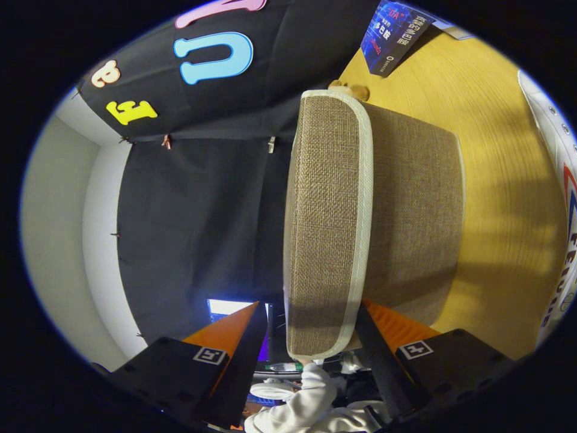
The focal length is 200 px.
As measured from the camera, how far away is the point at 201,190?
112.0 cm

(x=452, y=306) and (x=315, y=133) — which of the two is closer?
(x=315, y=133)

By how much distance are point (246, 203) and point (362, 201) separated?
1056 mm

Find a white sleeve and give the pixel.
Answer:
[310, 403]

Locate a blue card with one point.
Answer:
[395,33]

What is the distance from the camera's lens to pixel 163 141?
110.1 cm

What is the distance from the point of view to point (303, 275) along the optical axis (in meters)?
0.112

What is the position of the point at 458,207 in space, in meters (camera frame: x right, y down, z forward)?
(0.172, -0.013, 0.147)

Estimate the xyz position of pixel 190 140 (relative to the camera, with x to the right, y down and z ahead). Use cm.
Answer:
(-66.8, -58.1, 111.2)

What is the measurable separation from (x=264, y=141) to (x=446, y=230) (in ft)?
3.761

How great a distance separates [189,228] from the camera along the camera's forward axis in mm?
1115

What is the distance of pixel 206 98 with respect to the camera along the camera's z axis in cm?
74.0

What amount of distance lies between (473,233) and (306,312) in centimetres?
19.9

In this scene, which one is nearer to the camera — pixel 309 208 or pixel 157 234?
pixel 309 208

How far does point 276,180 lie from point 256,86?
0.608m

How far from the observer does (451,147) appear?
14.3cm

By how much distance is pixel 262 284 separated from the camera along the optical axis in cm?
112.5

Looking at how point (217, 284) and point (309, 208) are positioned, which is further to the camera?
point (217, 284)

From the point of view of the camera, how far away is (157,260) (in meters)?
1.097
